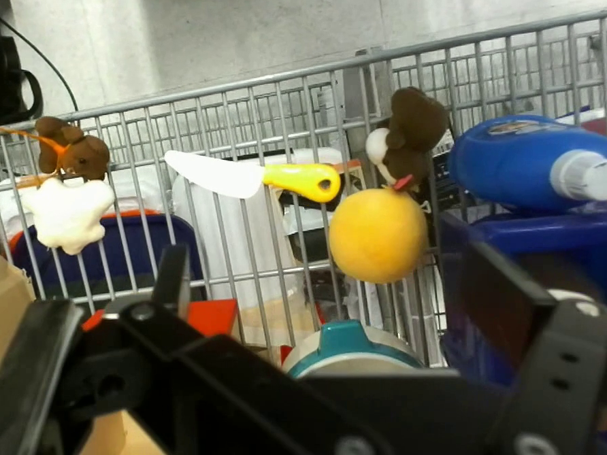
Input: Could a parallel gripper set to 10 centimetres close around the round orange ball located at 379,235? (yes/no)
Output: yes
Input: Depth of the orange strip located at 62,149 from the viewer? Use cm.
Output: 36 centimetres
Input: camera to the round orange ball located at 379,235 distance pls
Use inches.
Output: 13 inches
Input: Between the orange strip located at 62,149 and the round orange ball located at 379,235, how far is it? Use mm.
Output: 229 millimetres
